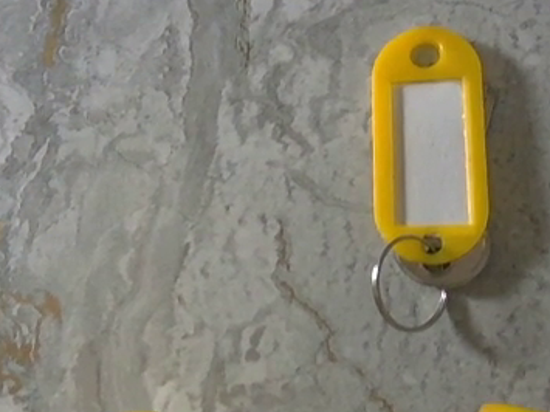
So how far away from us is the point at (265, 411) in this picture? 117 mm
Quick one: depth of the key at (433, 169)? 118 mm
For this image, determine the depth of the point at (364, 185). 122 mm
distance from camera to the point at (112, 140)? 133 mm
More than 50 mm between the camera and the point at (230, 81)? yes
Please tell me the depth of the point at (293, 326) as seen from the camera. 119 mm
